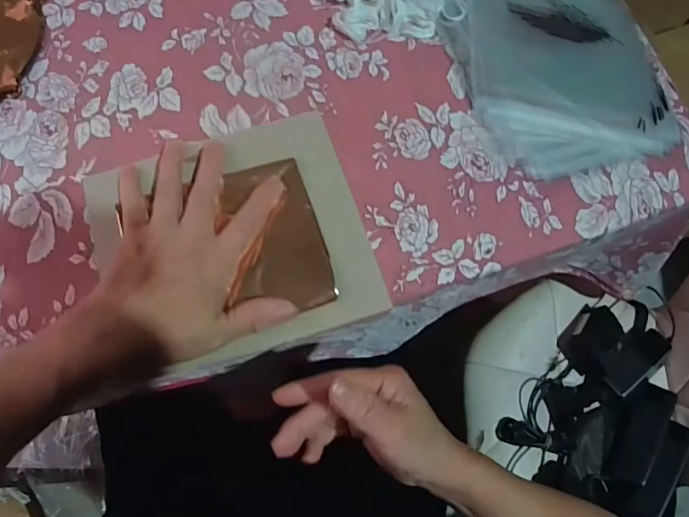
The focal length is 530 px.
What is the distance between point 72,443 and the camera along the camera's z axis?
95.9cm

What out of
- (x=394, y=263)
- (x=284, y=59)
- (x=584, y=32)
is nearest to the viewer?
(x=394, y=263)

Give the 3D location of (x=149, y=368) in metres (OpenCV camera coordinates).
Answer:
(-0.120, 0.070, 0.308)

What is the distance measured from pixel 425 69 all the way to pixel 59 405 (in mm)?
378

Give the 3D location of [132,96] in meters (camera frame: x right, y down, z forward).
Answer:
(-0.169, -0.133, 0.386)

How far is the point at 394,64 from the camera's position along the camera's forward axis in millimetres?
420

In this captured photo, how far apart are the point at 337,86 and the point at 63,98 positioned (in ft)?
0.759

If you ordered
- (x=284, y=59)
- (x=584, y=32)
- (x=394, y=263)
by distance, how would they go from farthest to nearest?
(x=584, y=32) → (x=284, y=59) → (x=394, y=263)

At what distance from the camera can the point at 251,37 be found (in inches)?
16.35

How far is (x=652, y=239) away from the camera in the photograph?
1.746 ft

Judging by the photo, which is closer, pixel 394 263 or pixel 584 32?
pixel 394 263

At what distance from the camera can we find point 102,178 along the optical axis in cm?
36.5

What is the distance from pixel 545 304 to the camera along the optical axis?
2.358ft

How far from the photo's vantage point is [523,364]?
0.703 metres

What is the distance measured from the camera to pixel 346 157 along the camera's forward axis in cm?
39.1

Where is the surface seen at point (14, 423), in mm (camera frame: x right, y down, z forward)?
(-185, 98, 246)

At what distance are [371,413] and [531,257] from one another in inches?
6.84

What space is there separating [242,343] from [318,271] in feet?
0.234

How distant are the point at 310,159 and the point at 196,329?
15.4 centimetres

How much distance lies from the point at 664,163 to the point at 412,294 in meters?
0.288

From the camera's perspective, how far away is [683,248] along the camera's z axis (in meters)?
1.198

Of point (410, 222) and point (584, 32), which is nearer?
point (410, 222)
